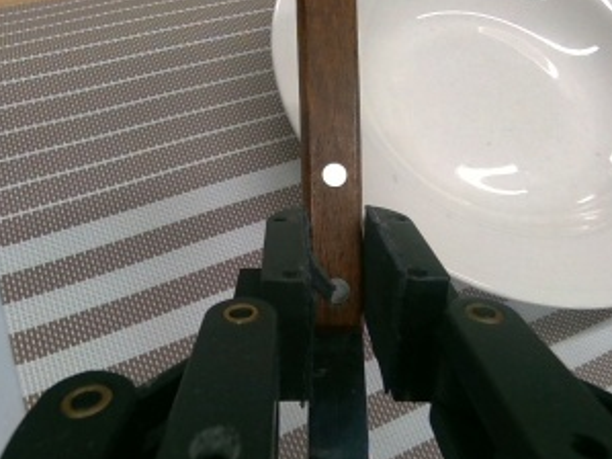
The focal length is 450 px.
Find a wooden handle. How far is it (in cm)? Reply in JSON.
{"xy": [340, 95], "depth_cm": 10.4}
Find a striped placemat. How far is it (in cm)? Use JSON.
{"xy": [132, 138], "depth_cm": 19.3}
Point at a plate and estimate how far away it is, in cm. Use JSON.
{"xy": [541, 99], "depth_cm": 21.9}
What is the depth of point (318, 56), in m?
0.107
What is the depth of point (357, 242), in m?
0.102
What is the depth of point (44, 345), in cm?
15.8
